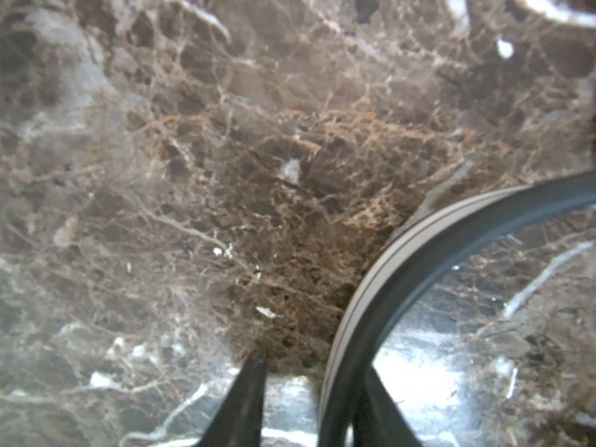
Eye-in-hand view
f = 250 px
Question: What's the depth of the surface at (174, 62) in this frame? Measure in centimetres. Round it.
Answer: Approximately 9 cm

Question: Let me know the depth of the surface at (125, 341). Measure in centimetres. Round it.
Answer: Approximately 10 cm

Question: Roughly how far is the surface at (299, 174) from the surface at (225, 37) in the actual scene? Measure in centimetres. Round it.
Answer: Approximately 5 cm

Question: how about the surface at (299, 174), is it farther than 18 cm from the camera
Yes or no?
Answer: No

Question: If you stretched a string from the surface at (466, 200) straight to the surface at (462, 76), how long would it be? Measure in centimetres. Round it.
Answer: Approximately 4 cm

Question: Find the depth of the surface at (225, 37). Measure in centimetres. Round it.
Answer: Approximately 8 cm

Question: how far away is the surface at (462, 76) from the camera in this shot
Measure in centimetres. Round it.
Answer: Approximately 8 cm

